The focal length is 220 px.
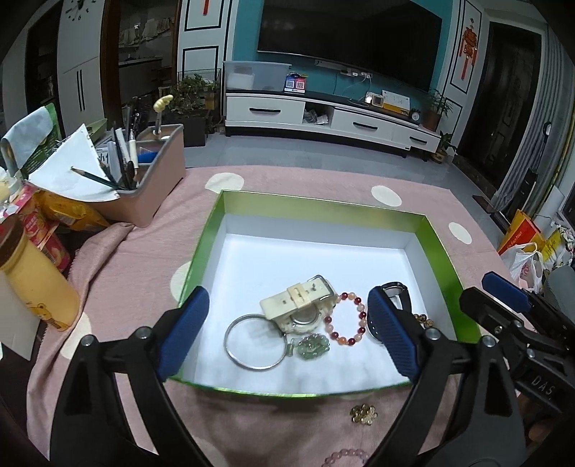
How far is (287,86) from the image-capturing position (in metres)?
1.462

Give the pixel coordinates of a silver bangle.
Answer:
[252,341]

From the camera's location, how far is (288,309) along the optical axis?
0.555 feet

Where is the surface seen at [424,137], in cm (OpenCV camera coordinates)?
(131.9, -86.8, 170.6)

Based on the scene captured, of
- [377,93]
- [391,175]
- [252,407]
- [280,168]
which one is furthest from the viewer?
[377,93]

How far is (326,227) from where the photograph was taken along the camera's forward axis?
282mm

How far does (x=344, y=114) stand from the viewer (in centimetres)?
155.7

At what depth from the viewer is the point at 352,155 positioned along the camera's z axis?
1670mm

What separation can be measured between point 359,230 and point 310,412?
227 millimetres

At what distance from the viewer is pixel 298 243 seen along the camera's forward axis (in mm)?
296

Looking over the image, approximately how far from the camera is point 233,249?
0.902ft

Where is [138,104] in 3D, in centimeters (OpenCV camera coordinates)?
(-25.4, -21.1, 26.9)

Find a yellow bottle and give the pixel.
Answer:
(36, 280)

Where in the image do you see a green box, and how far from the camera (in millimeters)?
[323, 212], 265 millimeters

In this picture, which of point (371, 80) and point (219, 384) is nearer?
point (219, 384)

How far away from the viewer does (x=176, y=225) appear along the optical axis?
0.964 feet

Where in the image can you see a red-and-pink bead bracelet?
[347, 318]

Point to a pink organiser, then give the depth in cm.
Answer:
[151, 180], 27.3 cm

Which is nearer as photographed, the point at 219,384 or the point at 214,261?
the point at 219,384

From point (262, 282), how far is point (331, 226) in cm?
11.1

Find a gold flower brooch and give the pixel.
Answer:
[364, 414]

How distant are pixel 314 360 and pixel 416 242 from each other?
215 millimetres

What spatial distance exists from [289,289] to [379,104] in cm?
211.6
